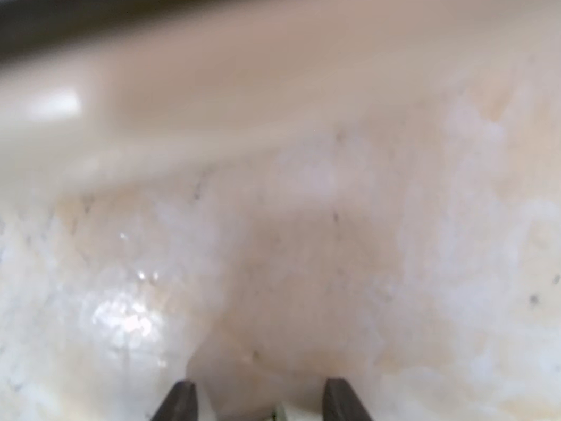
depth of the point at <390, 406> (cm) = 9.8
3D distance between the point at <361, 111> and the point at <187, 261> (cm) = 5.5
distance camera to the point at <361, 351> (cm) = 9.6
the point at <182, 222> camera distance (cm) = 8.9
sensor-to-point at <187, 261> distance (cm) = 9.0
